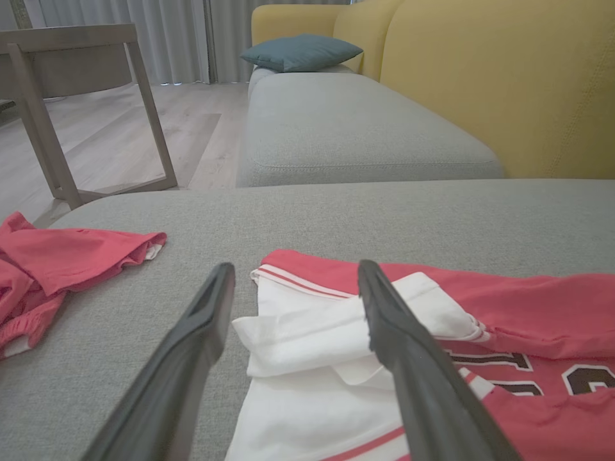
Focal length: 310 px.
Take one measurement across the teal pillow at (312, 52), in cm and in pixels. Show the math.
Physical span ≈ 66.5 cm
Opposite edges: (240, 55), (362, 50)
Span in the image = √((362 - 240)² + (55 - 50)²) = 122 px
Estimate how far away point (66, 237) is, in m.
0.28
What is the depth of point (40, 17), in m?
2.93
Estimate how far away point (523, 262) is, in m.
0.28
